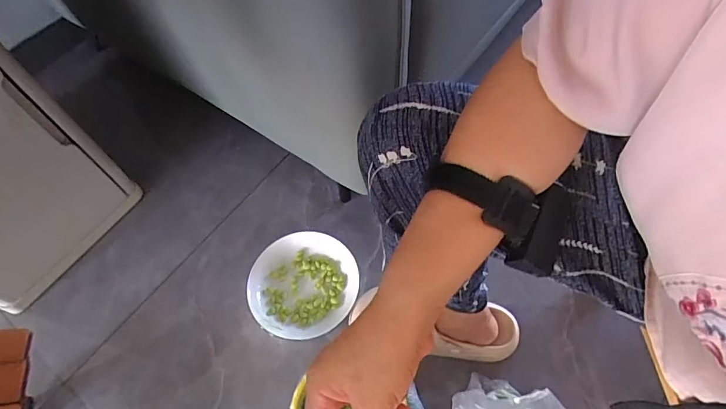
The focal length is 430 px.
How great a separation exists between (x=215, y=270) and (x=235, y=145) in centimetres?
27.4

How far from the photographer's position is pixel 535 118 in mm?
291

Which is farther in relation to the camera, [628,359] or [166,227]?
[166,227]

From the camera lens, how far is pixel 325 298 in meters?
0.721

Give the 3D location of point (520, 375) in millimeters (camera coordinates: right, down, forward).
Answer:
(240, 259, 652)

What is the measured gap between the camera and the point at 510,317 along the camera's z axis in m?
0.660

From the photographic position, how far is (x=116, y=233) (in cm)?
85.2

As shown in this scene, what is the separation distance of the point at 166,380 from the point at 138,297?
0.557ft

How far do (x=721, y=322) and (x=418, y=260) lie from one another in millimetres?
176

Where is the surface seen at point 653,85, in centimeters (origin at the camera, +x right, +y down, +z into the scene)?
(17.3, -7.1, 25.6)

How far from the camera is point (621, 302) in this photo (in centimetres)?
38.8

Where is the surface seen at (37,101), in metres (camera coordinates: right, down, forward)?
(-0.470, -0.148, 0.619)

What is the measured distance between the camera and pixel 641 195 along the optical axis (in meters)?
0.271

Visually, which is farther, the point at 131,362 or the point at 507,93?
the point at 131,362

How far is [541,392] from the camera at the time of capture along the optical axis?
402 mm

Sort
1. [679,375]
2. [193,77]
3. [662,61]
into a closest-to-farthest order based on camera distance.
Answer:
[662,61] < [679,375] < [193,77]

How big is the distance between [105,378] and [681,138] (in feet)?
2.609

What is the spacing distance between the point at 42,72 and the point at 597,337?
1402 millimetres

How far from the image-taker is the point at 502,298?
2.234ft

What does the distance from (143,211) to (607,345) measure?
0.859 metres

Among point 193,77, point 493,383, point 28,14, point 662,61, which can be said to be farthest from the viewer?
point 28,14

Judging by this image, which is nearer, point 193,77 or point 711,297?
point 711,297

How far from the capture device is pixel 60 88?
3.819 ft
